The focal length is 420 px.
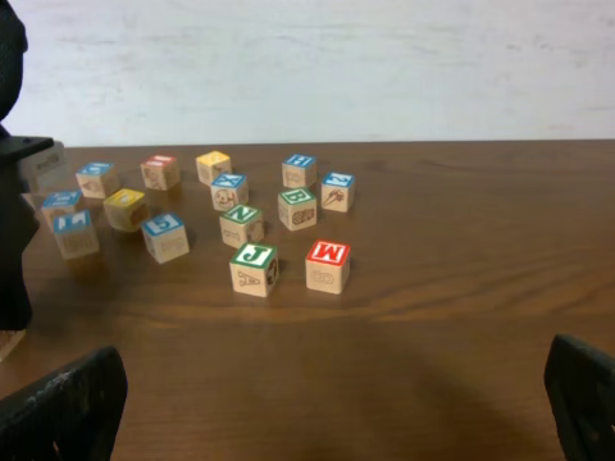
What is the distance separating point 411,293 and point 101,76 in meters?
0.491

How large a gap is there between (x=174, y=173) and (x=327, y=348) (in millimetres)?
307

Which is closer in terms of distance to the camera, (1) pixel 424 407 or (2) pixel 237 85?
(1) pixel 424 407

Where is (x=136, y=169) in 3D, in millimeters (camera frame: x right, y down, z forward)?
(-219, -79, 544)

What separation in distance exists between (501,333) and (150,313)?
0.268 meters

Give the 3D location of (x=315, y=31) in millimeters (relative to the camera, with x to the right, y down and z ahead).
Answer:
(12, -258, 534)

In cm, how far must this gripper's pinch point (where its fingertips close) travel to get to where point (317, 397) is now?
18.3

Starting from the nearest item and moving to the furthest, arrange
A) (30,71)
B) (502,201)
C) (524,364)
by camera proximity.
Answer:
1. (524,364)
2. (502,201)
3. (30,71)

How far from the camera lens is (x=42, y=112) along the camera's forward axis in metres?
0.582

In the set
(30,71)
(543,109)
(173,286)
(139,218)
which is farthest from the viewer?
(543,109)

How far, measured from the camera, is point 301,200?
0.414m

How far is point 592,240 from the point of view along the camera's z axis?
1.293 ft

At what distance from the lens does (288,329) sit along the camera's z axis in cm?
31.2

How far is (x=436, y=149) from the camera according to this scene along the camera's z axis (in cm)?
58.7

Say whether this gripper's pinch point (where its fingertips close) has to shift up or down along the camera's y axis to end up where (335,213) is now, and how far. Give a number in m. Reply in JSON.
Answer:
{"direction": "up", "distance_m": 0.053}

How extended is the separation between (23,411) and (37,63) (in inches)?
24.25

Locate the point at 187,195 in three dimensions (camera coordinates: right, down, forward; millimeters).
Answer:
(-138, -41, 487)

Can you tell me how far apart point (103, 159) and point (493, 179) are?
513 millimetres

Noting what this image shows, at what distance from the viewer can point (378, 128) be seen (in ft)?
1.991

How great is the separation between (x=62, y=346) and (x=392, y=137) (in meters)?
0.487

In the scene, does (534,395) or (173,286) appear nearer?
(534,395)

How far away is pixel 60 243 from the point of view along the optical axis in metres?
0.379

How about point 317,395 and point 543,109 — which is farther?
point 543,109

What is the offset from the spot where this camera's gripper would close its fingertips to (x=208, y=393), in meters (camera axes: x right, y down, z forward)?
(-0.068, 0.071, 0.175)

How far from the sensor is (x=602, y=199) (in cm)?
46.1

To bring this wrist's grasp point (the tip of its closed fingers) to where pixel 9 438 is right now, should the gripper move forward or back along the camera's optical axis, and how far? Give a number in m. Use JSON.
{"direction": "back", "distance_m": 0.030}

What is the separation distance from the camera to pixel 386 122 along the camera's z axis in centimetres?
60.1
